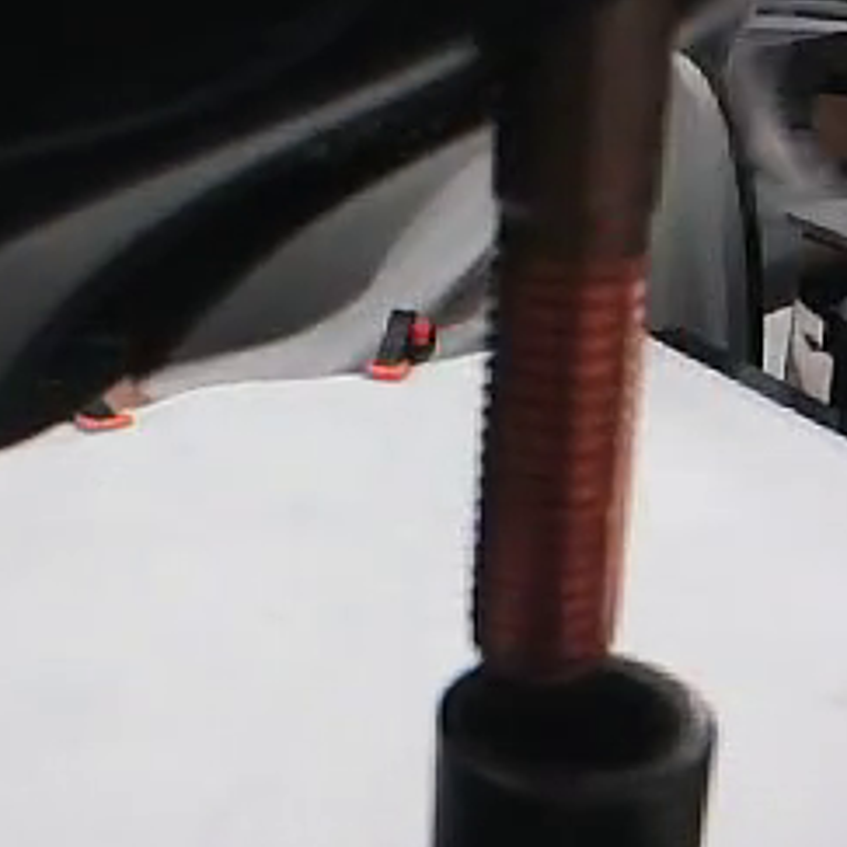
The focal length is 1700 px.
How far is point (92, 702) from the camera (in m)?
0.489
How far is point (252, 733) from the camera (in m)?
0.476
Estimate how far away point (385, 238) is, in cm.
13.4
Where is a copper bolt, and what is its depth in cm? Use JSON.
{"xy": [583, 92], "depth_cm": 9.1}
